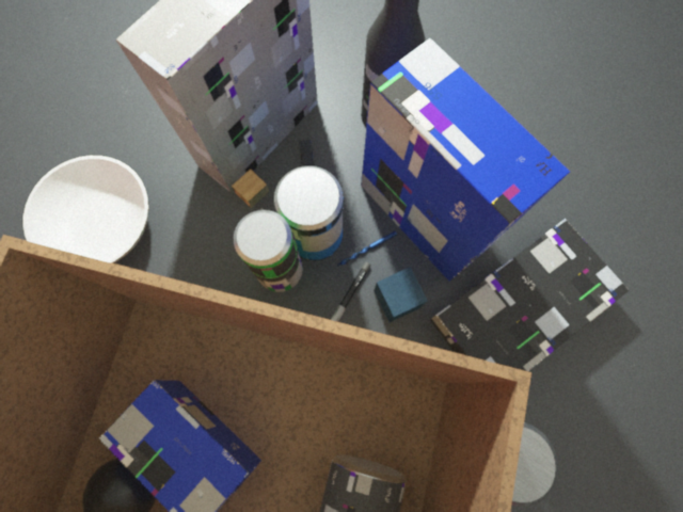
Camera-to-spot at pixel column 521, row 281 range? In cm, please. 51.4 cm
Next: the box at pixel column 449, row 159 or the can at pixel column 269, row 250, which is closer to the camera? The box
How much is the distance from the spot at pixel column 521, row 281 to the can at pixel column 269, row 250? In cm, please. 27.7 cm
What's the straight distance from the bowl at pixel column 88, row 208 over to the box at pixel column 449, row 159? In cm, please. 44.3 cm
